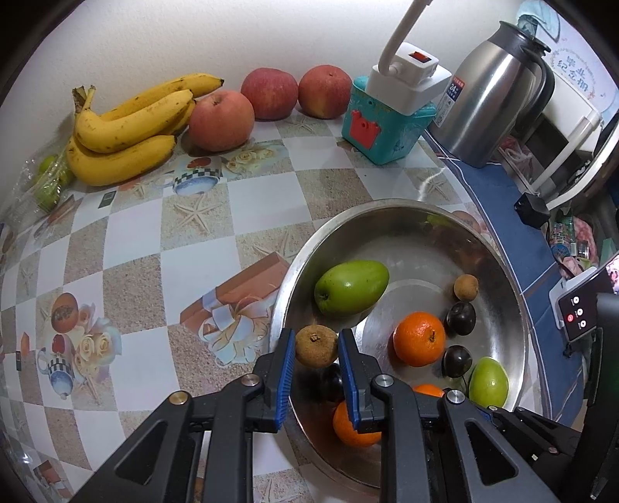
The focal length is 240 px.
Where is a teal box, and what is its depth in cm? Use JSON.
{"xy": [385, 135], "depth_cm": 20.7}
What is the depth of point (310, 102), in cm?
24.8
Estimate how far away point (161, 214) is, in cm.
18.2
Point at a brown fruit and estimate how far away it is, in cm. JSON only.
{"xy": [314, 341], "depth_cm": 12.1}
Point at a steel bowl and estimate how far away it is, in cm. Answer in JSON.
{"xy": [424, 245], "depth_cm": 20.3}
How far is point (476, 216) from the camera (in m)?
0.244
